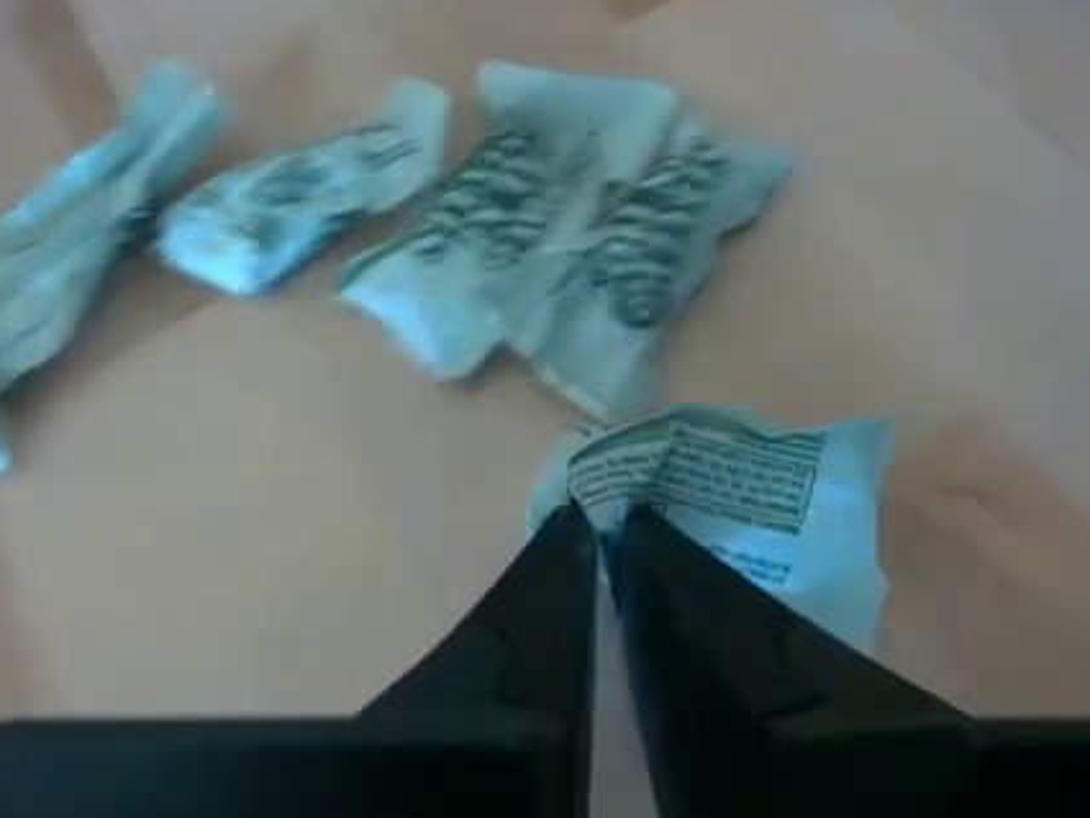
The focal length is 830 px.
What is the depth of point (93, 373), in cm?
13.3
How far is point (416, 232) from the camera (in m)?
0.129
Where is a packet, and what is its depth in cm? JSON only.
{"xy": [260, 216], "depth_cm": 13.1}
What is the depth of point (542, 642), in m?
0.070
